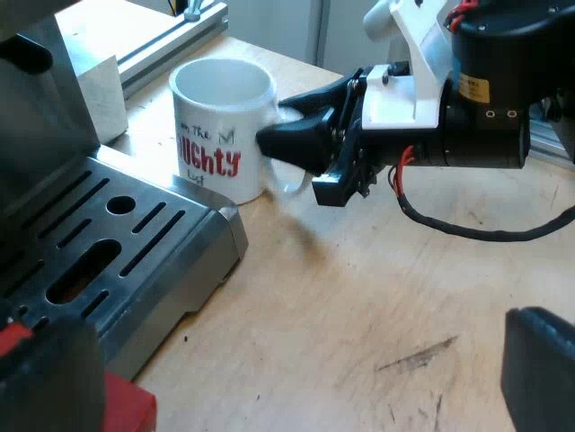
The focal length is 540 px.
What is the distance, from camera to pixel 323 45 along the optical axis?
1.380 meters

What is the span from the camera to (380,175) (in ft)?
1.683

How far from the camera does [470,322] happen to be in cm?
40.2

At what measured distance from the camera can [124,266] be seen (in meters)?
0.338

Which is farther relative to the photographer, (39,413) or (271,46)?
(271,46)

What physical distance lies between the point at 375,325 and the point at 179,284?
14.4cm

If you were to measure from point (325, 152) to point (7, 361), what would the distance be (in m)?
0.307

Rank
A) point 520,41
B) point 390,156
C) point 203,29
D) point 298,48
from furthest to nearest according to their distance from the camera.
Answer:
point 298,48 > point 203,29 > point 390,156 > point 520,41

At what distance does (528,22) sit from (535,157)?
308 mm

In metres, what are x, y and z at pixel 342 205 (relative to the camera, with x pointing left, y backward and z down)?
(-0.030, -0.342, -0.015)

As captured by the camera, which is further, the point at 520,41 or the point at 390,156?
the point at 390,156

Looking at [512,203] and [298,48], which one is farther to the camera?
[298,48]

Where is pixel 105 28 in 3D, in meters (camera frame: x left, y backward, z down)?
(0.228, -0.663, -0.243)

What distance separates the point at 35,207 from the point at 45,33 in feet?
0.366

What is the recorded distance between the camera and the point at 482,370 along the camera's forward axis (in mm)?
374

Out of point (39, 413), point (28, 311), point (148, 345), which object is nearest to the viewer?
point (39, 413)

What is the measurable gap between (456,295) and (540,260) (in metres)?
0.089

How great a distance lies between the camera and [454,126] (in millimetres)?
328

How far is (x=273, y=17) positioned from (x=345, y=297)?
1.119 m

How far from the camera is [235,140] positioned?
41.4 centimetres

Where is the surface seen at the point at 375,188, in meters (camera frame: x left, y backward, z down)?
(-0.074, -0.499, -0.038)

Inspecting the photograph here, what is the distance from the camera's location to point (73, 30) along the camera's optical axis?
65.3cm

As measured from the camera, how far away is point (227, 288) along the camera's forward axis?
405 mm
